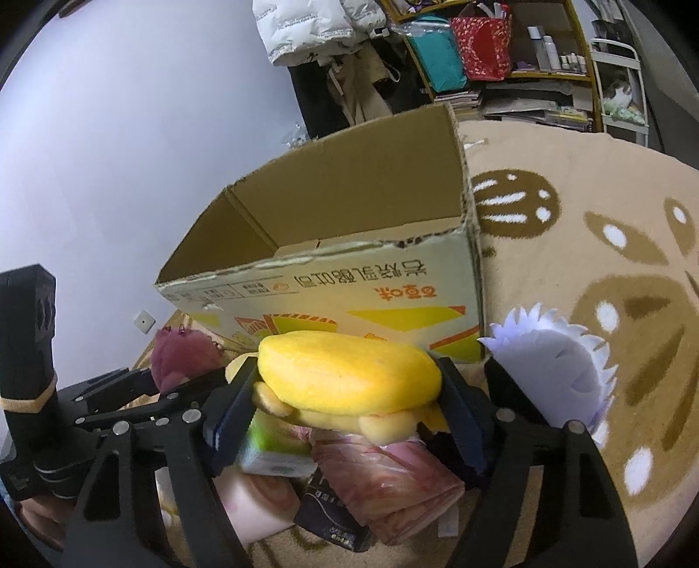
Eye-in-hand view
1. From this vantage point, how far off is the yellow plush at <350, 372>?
9.0 cm
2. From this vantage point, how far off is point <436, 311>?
11.3 cm
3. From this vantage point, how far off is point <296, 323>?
15.7 cm
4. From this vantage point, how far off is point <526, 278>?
16.5 cm
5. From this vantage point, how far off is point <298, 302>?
13.3 cm
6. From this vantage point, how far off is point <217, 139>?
93.2 cm
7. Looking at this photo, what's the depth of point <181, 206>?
94.2 cm
